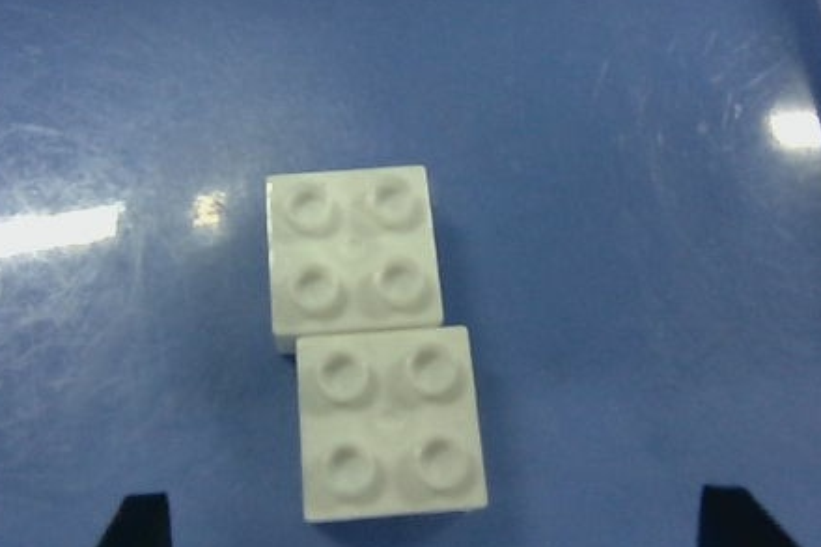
Q: How far away from the viewer does the block at (389, 404) sit? Use a full sentence.
A: By my estimate, the block at (389, 404) is 15.6 cm from the camera.
Q: What's the actual width across the block at (389, 404)? Use a full sentence.
A: The block at (389, 404) measures 3.1 cm across.
